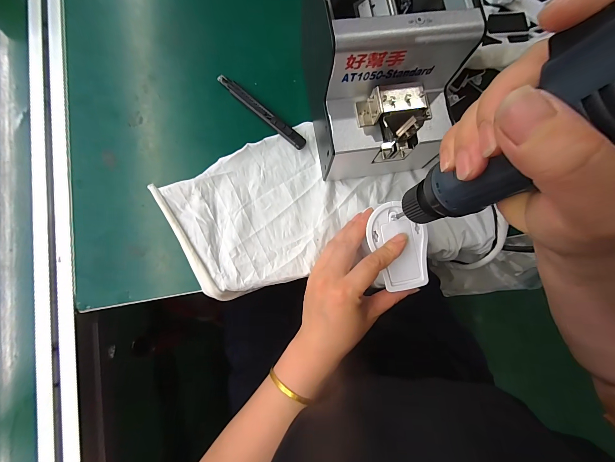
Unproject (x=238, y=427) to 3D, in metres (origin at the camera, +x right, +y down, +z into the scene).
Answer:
(-0.074, 0.208, 0.300)

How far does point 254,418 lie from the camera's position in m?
0.295

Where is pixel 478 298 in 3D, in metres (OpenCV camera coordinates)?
(0.614, 0.243, 1.018)

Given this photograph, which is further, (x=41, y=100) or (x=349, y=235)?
(x=41, y=100)

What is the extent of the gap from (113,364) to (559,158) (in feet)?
3.210

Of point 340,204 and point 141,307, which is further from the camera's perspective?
point 141,307

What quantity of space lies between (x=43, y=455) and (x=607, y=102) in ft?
2.709

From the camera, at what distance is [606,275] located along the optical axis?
0.500 feet

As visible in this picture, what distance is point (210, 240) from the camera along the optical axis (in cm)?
32.2

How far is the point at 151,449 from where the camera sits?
854 millimetres

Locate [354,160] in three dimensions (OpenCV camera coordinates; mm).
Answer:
(57, -84, 339)

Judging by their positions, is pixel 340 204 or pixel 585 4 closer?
pixel 585 4

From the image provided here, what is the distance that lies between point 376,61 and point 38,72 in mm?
409

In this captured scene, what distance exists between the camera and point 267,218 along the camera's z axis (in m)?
0.334

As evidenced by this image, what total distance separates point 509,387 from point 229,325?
0.934m

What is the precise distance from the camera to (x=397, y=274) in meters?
0.288

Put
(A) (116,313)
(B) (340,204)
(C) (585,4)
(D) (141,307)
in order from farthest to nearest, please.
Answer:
1. (D) (141,307)
2. (A) (116,313)
3. (B) (340,204)
4. (C) (585,4)

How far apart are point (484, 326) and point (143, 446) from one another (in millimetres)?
1154

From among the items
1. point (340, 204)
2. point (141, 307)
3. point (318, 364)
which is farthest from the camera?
point (141, 307)

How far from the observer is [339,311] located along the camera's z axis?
0.263m

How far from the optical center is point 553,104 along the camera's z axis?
0.318 feet

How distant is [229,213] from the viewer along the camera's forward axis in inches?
13.01

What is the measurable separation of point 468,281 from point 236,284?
27.69 inches
